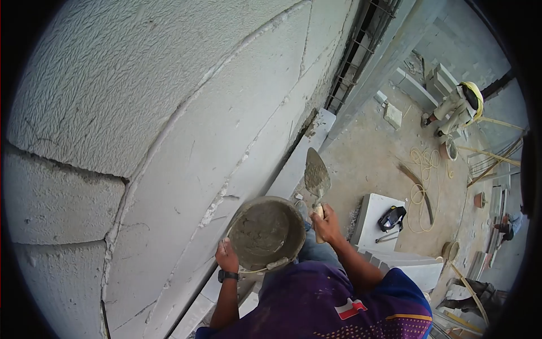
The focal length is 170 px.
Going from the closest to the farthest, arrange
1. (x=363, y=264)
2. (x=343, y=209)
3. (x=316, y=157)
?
(x=363, y=264)
(x=316, y=157)
(x=343, y=209)

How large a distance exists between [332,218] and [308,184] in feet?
0.491

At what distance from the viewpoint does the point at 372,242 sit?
1093 millimetres

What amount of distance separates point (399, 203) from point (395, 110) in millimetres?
980

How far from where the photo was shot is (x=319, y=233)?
1.589 feet

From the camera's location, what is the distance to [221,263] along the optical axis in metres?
0.486

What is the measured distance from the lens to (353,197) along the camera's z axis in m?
1.357

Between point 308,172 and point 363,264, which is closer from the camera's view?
point 363,264

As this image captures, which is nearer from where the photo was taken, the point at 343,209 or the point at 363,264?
the point at 363,264

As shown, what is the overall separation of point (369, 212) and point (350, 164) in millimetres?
469

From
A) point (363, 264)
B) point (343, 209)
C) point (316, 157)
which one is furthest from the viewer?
point (343, 209)

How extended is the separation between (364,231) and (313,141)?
845 mm

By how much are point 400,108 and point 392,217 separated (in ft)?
4.186

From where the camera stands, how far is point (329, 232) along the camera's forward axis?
1.519 ft

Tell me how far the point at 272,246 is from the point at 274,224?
0.091 meters

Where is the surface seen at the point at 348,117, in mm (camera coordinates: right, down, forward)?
(278, -199, 561)

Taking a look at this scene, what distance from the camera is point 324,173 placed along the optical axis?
54.8 centimetres

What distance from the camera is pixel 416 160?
1373 millimetres

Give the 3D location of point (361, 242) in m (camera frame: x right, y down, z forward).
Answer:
(0.679, 0.527, 1.105)

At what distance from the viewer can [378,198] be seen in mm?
1148

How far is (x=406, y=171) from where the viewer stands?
54.04 inches

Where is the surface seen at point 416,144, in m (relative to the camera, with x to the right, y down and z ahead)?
(1.623, -0.320, 1.408)
